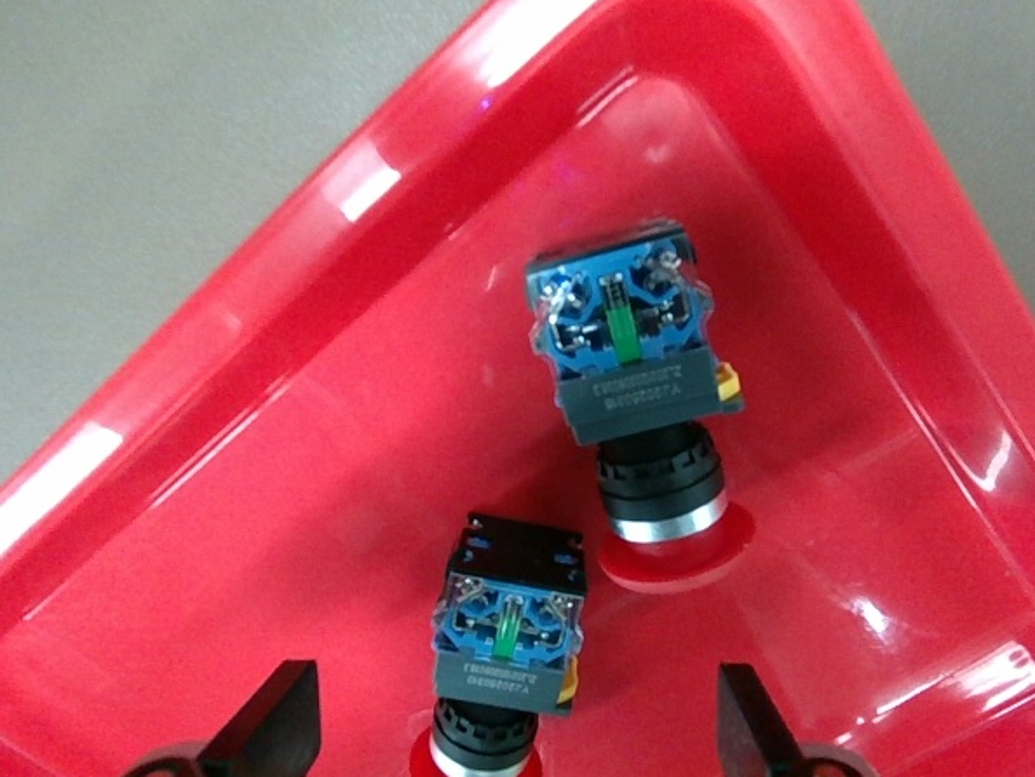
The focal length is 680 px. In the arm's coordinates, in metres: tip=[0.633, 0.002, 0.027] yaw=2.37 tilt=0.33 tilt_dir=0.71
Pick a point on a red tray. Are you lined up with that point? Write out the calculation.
Red tray: at (837, 206)
Spot straight below the gripper: (520, 677)
Error right in the image ≈ 0.069 m
Error up in the image ≈ 0.107 m
Image right, in the arm's axes = (cos(yaw), sin(yaw)) = (cos(2.37), sin(2.37)) = (-0.717, 0.697)
Image up, in the arm's axes = (-sin(yaw), cos(yaw)) = (-0.697, -0.717)
Move = error right * image right + error up * image up = 0.069 * (-0.717, 0.697) + 0.107 * (-0.697, -0.717) = (-0.124, -0.029) m
New position = tip + move = (0.633, 0.002) + (-0.124, -0.029) = (0.509, -0.027) m
Distance to move = sqrt((-0.124)^2 + (-0.029)^2) = 0.127 m
Lined up (within 0.02 m)? 0.127 >= 0.02, so no
